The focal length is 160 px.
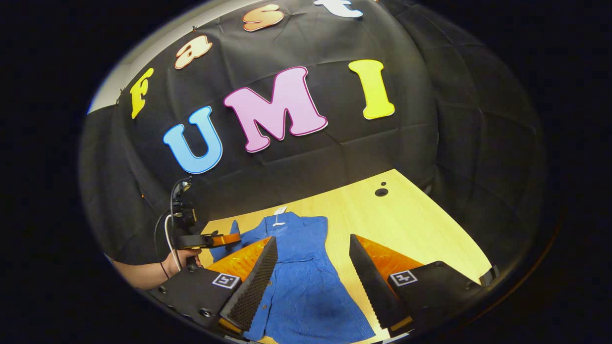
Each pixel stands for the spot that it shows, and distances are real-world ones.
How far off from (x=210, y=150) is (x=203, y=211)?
0.445 m

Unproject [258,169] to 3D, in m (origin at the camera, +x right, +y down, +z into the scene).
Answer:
(-0.212, -0.013, 0.685)

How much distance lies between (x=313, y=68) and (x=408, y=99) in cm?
44.5

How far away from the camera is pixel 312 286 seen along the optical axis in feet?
0.955

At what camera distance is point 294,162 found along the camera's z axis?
0.674m

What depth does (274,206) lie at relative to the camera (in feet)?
2.584

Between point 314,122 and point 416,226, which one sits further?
point 314,122

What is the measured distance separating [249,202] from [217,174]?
231 mm

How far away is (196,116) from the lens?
54.6cm

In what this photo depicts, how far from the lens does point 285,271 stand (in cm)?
37.3

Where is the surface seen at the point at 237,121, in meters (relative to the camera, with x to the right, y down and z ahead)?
(-0.282, -0.237, 0.577)

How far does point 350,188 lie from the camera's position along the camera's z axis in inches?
27.66

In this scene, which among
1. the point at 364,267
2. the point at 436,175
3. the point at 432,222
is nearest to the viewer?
the point at 364,267

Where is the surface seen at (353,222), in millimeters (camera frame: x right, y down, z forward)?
(159, 194, 492)

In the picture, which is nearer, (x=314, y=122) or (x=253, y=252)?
(x=253, y=252)

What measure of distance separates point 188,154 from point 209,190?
24.2cm

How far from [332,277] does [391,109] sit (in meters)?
0.719

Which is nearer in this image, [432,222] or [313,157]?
[432,222]

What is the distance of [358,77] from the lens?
0.500 m

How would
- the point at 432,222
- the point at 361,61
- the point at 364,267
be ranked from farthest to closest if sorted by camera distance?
the point at 361,61 > the point at 432,222 > the point at 364,267

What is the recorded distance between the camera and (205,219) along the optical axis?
81.7 cm

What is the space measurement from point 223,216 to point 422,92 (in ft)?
4.280

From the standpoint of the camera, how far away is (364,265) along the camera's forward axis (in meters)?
0.092
